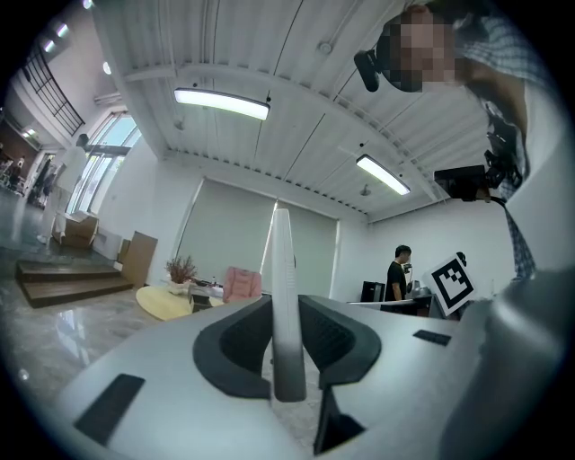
the point at [247, 153] depth estimate: 2.26 meters.
viewer distance to the point at [396, 225]: 2.75 meters.
the point at [252, 165] vs the point at [259, 137] nearer camera: The point at [259, 137].
dist the point at [396, 234] to the point at [396, 225]: 0.23 meters.
the point at [384, 141] ↔ the point at [252, 165] distance: 2.34 meters.
the point at [396, 234] depth estimate: 2.70 meters.
the point at [176, 145] camera distance: 2.12 meters.
depth reading for the point at [384, 141]: 1.33 meters.
